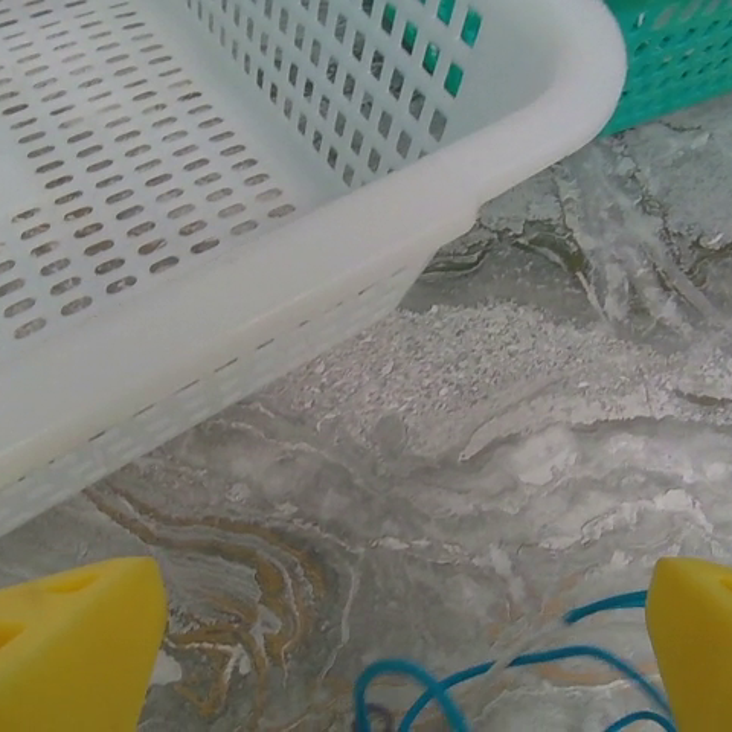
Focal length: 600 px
Scanning the photo from its left edge to its right, does the centre come after or before the teal basket @ [696, 49]? -> Before.
Sorting the image centre and the white basket @ [142, 227] by x descending, which comes first, the centre or the object? -> The centre.
